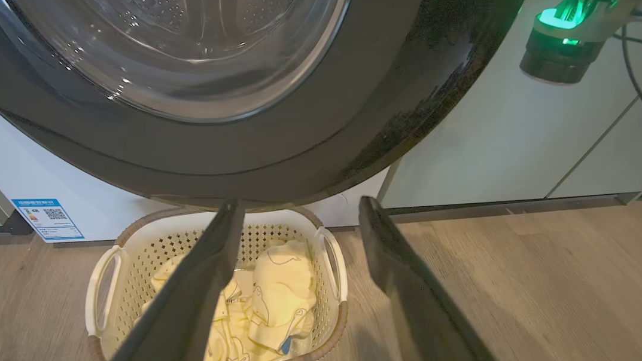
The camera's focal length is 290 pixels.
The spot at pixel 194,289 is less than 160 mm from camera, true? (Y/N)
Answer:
Y
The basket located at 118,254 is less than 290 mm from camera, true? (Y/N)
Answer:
N
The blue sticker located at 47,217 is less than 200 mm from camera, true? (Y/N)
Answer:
N
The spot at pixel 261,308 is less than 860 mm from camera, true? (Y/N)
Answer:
Y
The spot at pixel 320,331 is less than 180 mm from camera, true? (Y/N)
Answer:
N
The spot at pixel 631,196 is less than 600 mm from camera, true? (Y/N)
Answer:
N
